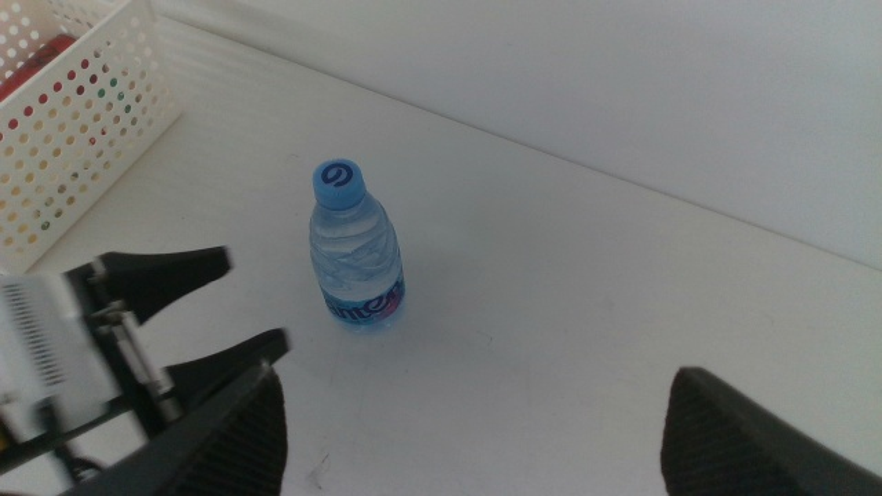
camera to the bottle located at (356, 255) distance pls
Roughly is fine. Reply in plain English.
The estimated depth of the bottle located at (356, 255) from the camera is 0.43 m.
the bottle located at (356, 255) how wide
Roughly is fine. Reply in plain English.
In reality, the bottle located at (356, 255) is 0.06 m wide.
